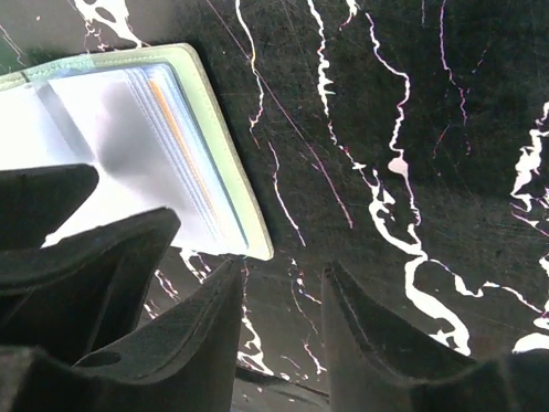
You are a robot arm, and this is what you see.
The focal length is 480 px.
So how far away from us is the surface at (474, 63) in this picture?
A. 0.064 meters
B. 0.531 meters
C. 0.130 meters
D. 0.262 meters
Answer: C. 0.130 meters
Identify whichever of the surface at (465, 349) and the surface at (191, 27) lies farther from the camera.
A. the surface at (191, 27)
B. the surface at (465, 349)
Answer: B. the surface at (465, 349)
is the surface at (126, 295) nearer to camera compared to the surface at (485, 172)
A. No
B. Yes
Answer: A. No
